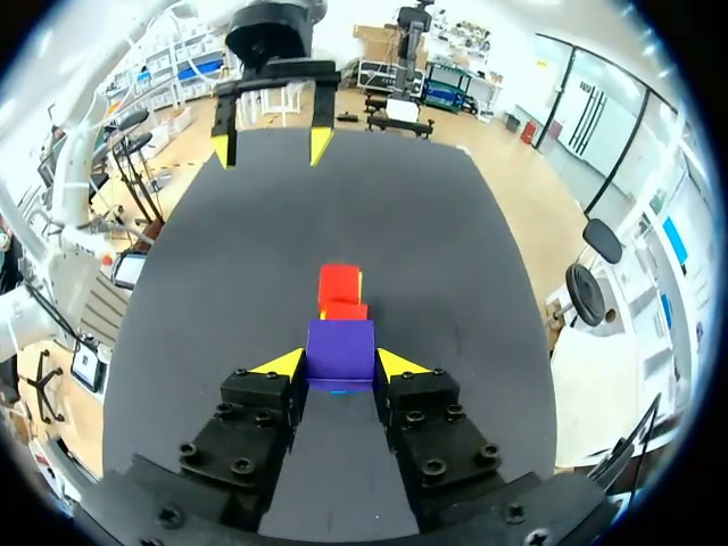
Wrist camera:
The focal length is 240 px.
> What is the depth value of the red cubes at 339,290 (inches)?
7.0 inches
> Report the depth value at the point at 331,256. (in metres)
0.340 metres
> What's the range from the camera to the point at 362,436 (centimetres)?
21.2 centimetres
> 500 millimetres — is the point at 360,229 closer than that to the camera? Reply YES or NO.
YES
